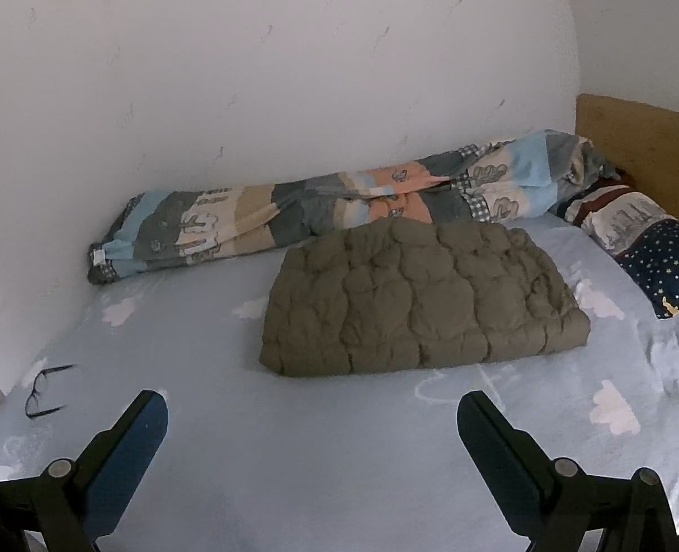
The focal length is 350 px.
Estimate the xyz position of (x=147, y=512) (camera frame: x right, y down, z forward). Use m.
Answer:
(-0.241, 0.302, 0.314)

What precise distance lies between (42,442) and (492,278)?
845 mm

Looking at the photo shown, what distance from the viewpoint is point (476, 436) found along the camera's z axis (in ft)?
0.309

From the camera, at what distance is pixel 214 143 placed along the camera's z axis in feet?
4.171

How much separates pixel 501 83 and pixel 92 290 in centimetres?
172.7

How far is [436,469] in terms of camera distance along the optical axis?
1.164 feet

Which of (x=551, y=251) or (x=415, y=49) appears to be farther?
(x=415, y=49)

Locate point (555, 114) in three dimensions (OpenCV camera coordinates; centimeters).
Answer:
(98.1, -73.4, 121.1)

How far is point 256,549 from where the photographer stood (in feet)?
0.927

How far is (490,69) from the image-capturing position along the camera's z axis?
113.7 cm

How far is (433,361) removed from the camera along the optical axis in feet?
1.549

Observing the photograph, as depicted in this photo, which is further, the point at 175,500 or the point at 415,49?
the point at 415,49

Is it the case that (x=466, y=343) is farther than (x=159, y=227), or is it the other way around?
(x=159, y=227)

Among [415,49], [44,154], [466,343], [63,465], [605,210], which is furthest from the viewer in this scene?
[415,49]

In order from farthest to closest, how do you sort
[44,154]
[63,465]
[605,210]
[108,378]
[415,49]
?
[415,49], [605,210], [44,154], [108,378], [63,465]

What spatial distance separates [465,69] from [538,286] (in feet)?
3.477

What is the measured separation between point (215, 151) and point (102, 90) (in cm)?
55.7

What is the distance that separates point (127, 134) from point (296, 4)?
33.89 inches

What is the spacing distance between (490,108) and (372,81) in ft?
1.643

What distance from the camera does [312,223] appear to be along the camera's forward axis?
965mm

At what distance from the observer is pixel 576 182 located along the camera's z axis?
864 millimetres

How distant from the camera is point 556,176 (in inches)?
33.76

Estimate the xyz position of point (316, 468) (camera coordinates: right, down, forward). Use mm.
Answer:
(-25, 236, 377)
